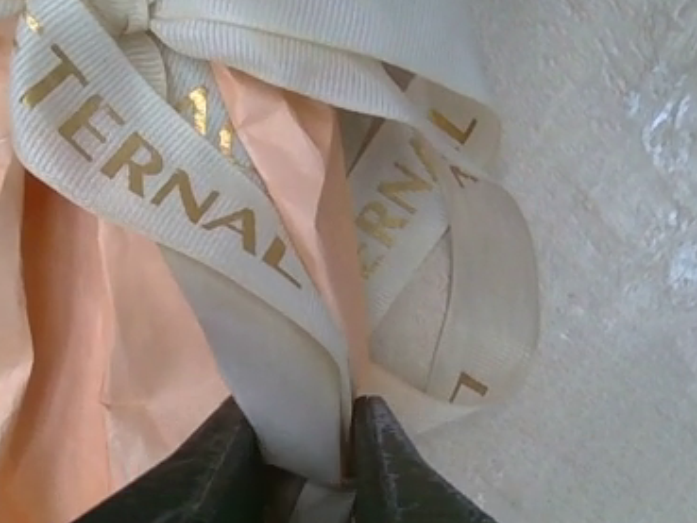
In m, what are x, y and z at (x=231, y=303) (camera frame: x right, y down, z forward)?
(-0.018, 0.006, 0.125)

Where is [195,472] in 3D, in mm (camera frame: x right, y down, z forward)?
(-19, 26, 99)

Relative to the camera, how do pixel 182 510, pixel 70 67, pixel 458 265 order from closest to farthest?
pixel 182 510 < pixel 70 67 < pixel 458 265

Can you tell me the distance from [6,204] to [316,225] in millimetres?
50

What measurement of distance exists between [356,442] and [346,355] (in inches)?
0.69

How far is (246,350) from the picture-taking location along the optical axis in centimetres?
12.4

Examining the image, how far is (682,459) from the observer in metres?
0.195

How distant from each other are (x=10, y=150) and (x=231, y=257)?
40 millimetres

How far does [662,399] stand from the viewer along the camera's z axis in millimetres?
193

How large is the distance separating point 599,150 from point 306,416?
10.0cm

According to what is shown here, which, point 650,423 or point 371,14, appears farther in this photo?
point 650,423

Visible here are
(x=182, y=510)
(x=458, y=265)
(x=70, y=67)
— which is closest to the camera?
(x=182, y=510)

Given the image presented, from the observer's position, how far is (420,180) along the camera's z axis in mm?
178

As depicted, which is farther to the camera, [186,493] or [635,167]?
[635,167]

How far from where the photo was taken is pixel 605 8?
0.181 metres

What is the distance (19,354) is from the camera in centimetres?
14.1

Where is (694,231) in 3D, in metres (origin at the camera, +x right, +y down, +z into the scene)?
(0.080, -0.007, 0.188)

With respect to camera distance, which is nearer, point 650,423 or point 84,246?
point 84,246

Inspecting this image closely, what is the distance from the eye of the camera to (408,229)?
18.3 centimetres

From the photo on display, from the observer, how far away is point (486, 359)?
187 mm

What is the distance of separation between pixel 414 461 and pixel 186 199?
0.053 metres

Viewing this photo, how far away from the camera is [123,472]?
0.142 m
